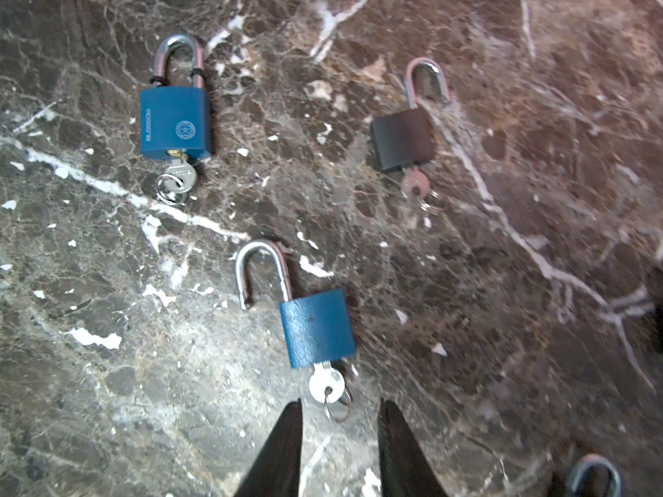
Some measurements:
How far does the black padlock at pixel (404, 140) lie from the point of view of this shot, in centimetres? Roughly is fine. 16 centimetres
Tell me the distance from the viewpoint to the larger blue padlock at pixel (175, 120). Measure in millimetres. 162 millimetres
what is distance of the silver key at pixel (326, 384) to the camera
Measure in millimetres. 152 millimetres
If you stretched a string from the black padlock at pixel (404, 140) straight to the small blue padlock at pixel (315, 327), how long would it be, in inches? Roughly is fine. 4 inches
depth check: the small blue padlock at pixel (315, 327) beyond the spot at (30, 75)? nope
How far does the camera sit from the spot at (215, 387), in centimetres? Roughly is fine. 16 centimetres
